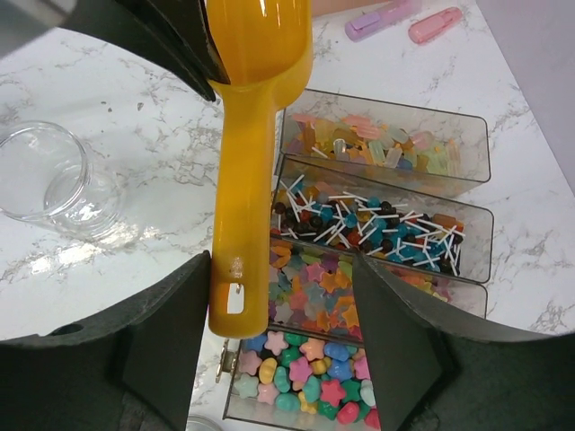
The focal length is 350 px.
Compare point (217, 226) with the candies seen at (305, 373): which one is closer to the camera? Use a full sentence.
Checking point (217, 226) against the candies seen at (305, 373), the one with less depth is point (217, 226).

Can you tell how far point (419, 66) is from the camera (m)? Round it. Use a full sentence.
The depth of point (419, 66) is 0.46 metres.

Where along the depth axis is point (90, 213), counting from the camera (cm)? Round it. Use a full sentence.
The range from the camera to point (90, 213) is 37 centimetres.

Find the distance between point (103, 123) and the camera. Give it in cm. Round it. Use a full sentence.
Seen from the camera, point (103, 123) lies at a depth of 40 centimetres.

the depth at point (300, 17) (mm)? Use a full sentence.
Point (300, 17) sits 183 millimetres from the camera.

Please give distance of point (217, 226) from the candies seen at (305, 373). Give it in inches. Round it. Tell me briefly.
Straight-line distance, point (217, 226) to the candies seen at (305, 373): 9 inches.

